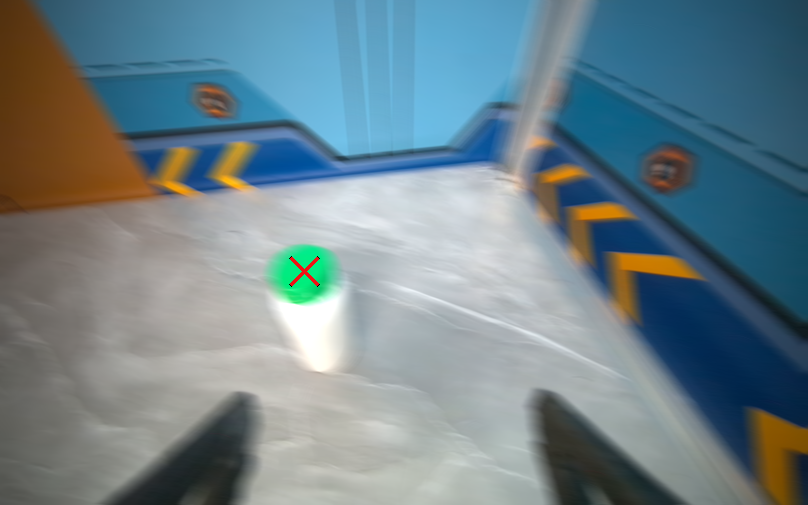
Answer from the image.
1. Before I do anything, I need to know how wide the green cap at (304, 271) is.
3.8cm
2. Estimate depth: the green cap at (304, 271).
18.9cm
